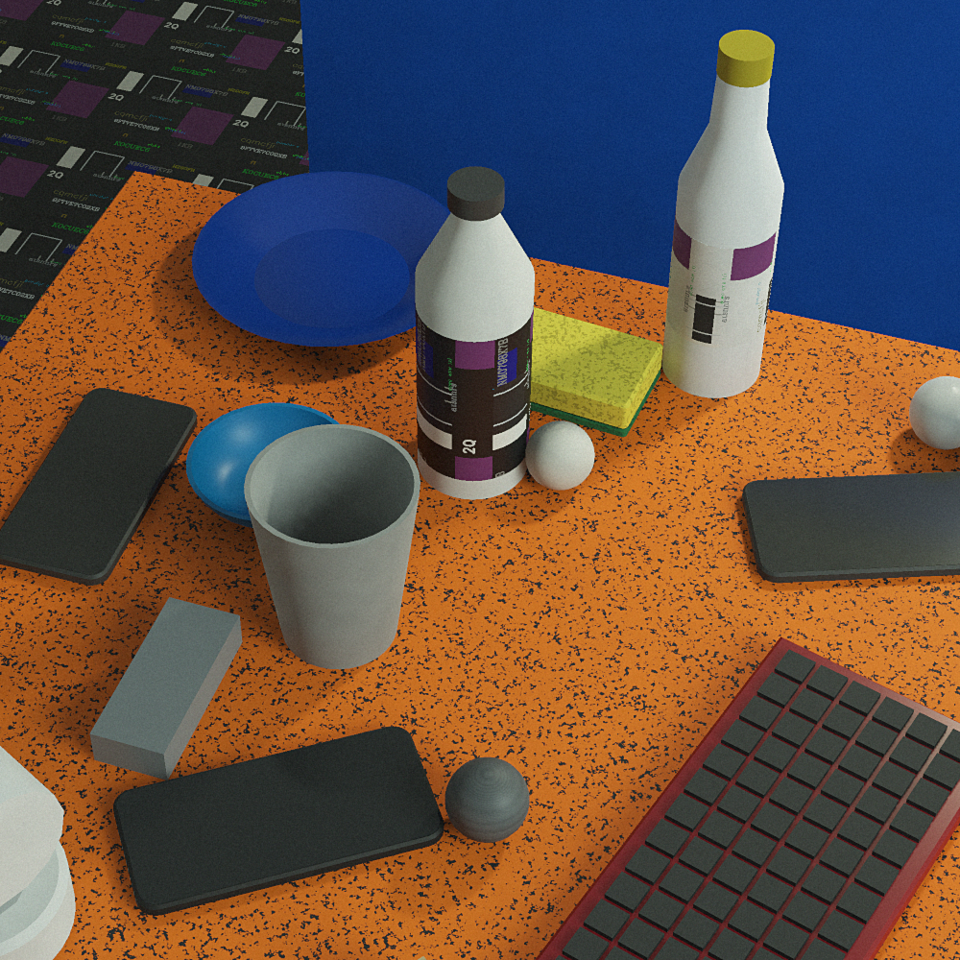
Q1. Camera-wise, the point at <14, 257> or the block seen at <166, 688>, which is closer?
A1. block seen at <166, 688>

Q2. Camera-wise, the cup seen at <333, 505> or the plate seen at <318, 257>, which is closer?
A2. cup

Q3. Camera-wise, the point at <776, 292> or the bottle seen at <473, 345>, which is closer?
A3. bottle seen at <473, 345>

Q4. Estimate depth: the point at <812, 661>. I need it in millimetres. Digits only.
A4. 1161

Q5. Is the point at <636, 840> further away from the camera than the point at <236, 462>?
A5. no

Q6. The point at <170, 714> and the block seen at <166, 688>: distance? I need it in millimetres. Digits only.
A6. 17

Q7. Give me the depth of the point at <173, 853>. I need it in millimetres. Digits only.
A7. 1081

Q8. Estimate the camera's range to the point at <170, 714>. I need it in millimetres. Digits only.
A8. 1125

